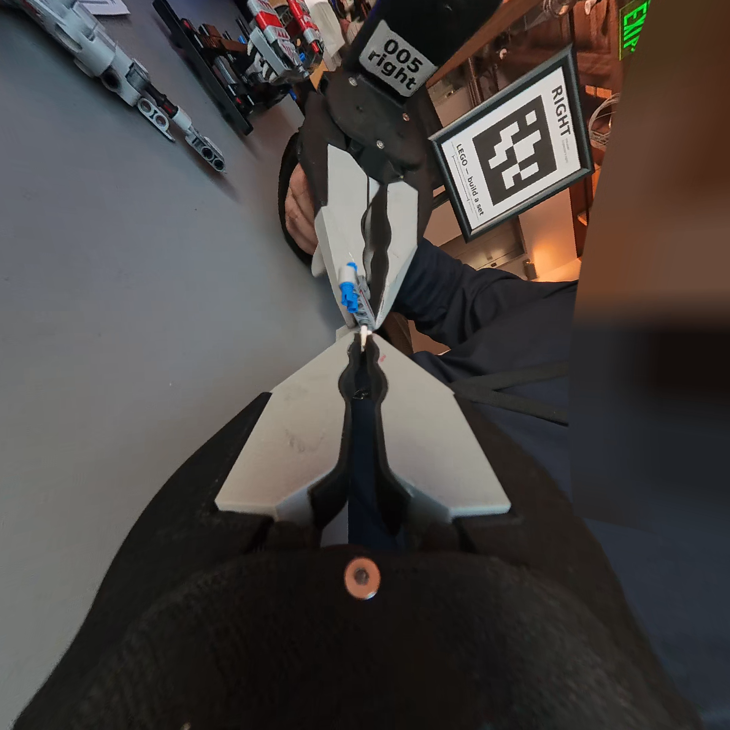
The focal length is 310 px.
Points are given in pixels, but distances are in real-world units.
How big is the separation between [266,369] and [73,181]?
0.360 ft

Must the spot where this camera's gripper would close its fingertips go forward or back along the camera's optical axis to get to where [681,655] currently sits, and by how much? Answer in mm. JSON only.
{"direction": "forward", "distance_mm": 21}

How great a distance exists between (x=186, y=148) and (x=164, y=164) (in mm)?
35

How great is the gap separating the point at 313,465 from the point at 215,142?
264 mm

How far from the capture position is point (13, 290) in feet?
0.30

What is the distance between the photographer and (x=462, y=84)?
4.94 m

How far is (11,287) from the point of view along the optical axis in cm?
9.1

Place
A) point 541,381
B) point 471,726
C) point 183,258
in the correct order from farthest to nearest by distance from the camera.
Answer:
point 541,381, point 183,258, point 471,726

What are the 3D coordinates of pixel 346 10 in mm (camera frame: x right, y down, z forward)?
(-140, -2689, 2326)

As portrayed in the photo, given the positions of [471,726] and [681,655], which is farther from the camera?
[681,655]

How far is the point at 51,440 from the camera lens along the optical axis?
8.5 cm

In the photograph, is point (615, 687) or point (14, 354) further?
point (14, 354)

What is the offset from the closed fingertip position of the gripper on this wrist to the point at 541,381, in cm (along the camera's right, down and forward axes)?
(16.5, 3.0, 13.5)

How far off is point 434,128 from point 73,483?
1.64 metres

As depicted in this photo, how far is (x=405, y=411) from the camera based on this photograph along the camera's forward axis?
8.9 centimetres

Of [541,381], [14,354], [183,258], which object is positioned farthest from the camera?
[541,381]

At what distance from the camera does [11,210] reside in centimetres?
9.9

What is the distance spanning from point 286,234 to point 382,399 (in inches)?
8.61

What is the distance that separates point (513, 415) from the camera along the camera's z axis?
0.885 feet

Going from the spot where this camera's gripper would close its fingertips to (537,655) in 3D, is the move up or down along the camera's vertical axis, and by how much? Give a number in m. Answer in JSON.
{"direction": "down", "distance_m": 0.055}

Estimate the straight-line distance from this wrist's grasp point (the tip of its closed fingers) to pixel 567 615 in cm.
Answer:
12.2

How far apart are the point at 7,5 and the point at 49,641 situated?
225 millimetres

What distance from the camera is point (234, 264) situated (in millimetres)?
190

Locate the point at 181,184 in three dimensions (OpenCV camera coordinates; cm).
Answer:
(-10.5, -10.3, 17.6)

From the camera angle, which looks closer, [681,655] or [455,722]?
[455,722]

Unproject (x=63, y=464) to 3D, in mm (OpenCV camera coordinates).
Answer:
(-84, 28, 86)

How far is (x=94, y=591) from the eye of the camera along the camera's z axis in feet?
0.27
